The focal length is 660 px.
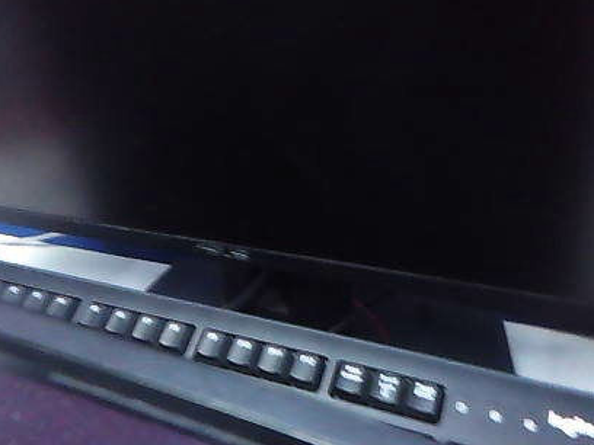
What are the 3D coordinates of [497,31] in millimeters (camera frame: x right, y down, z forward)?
(62, -59, 202)

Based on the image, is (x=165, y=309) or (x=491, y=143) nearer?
(x=491, y=143)

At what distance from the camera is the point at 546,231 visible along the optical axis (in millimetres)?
243

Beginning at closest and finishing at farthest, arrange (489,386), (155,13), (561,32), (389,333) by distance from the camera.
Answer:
(561,32) < (155,13) < (489,386) < (389,333)

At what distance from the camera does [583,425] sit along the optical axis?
1.021 feet

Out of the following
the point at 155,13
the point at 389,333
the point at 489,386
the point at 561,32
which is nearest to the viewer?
the point at 561,32

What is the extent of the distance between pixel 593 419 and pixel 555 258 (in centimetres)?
11.0

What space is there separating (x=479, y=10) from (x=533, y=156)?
0.055m

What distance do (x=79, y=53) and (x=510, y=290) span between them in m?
0.198

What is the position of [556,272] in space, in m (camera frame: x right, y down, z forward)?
(0.099, 0.019, 0.252)

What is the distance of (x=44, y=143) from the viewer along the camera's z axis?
0.311 meters

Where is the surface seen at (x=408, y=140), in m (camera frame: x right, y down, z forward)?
(0.040, -0.030, 0.238)

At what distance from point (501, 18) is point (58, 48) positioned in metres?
0.174

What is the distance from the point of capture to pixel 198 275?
0.498m

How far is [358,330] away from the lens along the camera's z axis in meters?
0.413

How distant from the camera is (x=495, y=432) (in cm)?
31.4

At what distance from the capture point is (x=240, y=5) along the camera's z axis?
22.7cm

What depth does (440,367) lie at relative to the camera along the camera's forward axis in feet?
1.097

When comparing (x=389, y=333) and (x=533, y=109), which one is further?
(x=389, y=333)

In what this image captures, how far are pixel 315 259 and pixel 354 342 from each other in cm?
7.7

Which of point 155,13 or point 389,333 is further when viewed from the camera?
point 389,333

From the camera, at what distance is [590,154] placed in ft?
0.713

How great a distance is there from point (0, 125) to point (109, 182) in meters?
0.058
